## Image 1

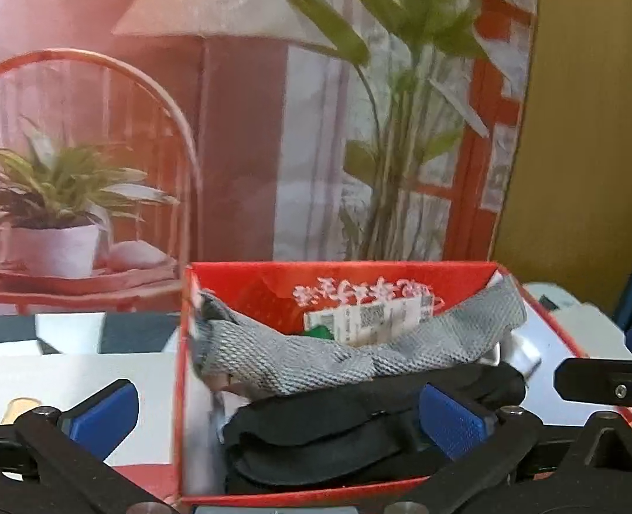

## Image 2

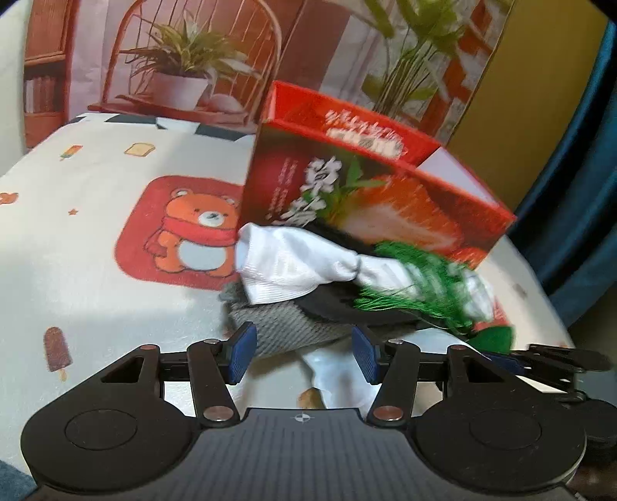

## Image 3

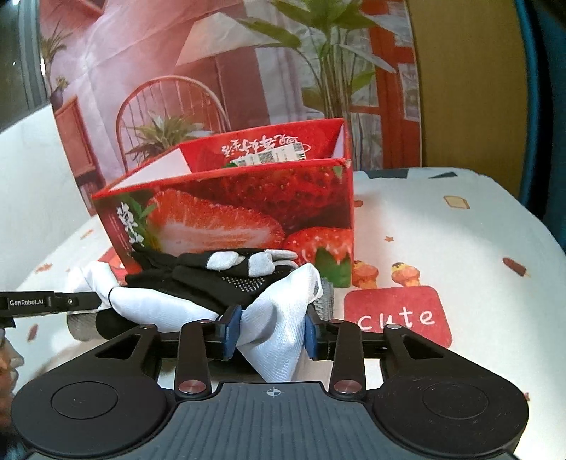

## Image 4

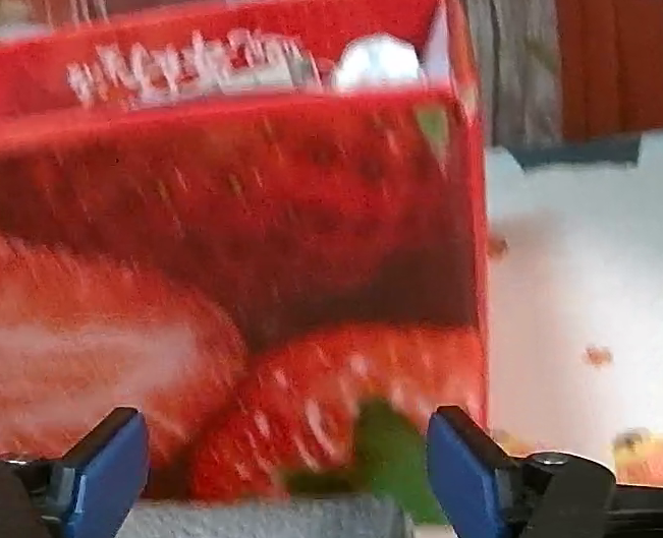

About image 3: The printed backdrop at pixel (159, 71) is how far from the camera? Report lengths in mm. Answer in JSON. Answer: {"answer_mm": 592}
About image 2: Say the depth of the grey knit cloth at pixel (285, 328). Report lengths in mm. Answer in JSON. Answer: {"answer_mm": 173}
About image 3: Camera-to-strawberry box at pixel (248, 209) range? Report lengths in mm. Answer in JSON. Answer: {"answer_mm": 229}
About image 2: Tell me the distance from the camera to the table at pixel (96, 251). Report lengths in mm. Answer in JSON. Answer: {"answer_mm": 212}
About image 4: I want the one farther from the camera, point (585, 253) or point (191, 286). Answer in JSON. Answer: {"answer": "point (585, 253)"}
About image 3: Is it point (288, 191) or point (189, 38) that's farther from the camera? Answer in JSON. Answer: {"answer": "point (189, 38)"}
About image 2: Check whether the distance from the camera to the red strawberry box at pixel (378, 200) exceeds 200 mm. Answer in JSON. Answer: {"answer": true}
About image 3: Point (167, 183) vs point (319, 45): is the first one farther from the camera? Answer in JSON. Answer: {"answer": false}
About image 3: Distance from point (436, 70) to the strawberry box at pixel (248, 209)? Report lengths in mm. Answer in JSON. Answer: {"answer_mm": 618}
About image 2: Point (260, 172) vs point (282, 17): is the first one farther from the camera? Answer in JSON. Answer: {"answer": false}
